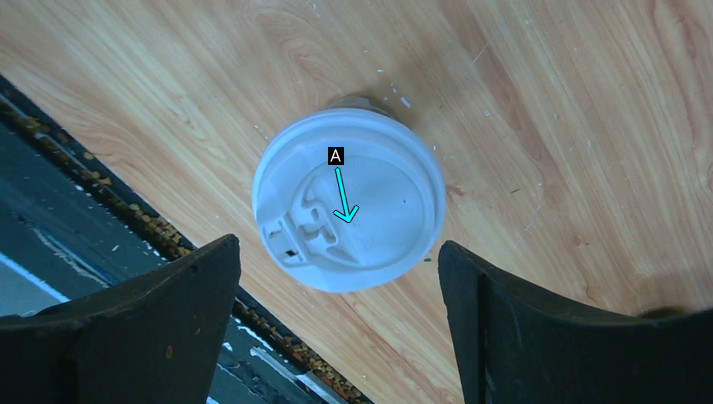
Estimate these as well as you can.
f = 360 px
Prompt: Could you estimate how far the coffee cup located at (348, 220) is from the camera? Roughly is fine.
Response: ~16 cm.

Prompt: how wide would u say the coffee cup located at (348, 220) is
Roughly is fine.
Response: ~9 cm.

